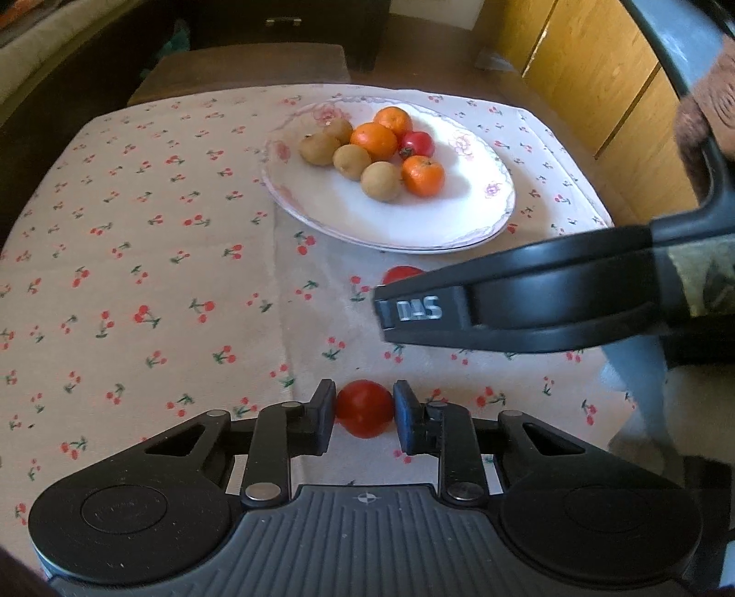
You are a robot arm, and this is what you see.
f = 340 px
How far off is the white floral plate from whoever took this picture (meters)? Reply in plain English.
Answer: The z-distance from the camera to the white floral plate is 0.240 meters.
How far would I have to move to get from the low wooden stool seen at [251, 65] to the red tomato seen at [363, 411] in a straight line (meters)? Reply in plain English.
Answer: Measured point to point, the low wooden stool seen at [251, 65] and the red tomato seen at [363, 411] are 0.434 meters apart.
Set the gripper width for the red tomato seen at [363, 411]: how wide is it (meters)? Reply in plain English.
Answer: The real width of the red tomato seen at [363, 411] is roughly 0.026 meters.
